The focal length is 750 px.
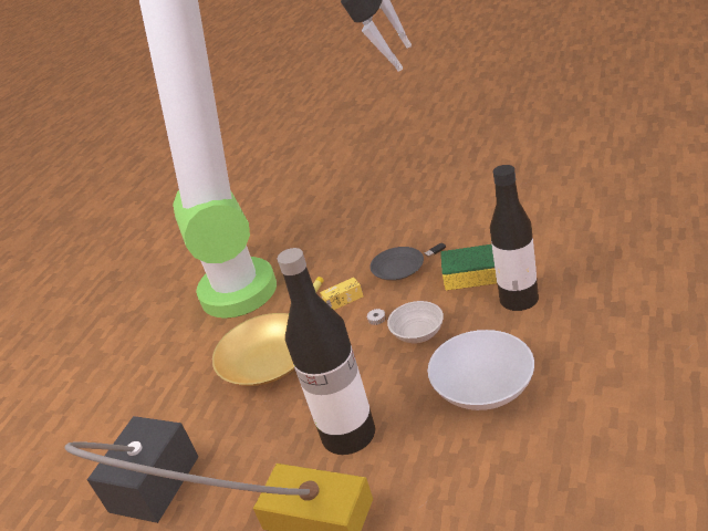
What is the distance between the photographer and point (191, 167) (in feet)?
3.822

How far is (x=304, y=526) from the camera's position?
88.6cm

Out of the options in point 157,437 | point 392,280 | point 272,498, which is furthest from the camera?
point 392,280

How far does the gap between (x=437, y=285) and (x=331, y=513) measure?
481mm

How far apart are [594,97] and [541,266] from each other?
61.6 centimetres

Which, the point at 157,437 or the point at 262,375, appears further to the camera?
the point at 262,375

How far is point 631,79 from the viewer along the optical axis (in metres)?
1.697

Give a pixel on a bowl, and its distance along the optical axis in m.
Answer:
(254, 352), 1.202 m

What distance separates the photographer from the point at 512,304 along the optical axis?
114.7 cm

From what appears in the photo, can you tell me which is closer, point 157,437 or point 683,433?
point 683,433

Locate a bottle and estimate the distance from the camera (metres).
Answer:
(512, 245), 1.080 metres

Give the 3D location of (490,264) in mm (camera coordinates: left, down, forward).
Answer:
(-217, -1, 1195)

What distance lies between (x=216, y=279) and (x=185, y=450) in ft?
1.152

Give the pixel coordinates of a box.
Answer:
(342, 293)

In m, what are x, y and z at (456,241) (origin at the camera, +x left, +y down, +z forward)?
(-0.182, -0.042, 1.334)

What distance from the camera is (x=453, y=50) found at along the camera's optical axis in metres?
2.074

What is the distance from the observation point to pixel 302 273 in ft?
2.815

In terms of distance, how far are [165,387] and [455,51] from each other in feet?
4.291

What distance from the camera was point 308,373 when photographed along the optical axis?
0.915 meters

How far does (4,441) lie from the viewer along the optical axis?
1166 millimetres
